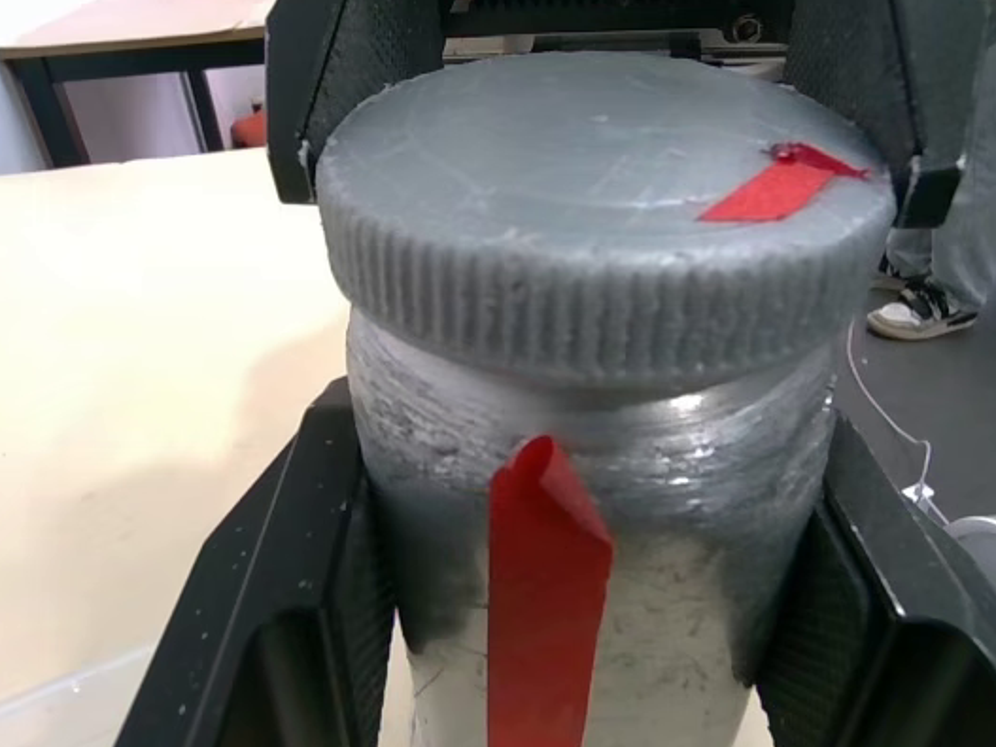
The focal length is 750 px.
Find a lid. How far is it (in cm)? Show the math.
Location: (600, 157)
Edges: (324, 219), (889, 219)
Apparent size = 889 - 324 = 565 px
Physical size ≈ 4.4 cm
Distance = focal length · physical size / apparent size = 750 · 4.4 / 565 = 5.8 cm
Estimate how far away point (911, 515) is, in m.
0.065
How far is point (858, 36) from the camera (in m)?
0.075
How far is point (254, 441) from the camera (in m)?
0.313
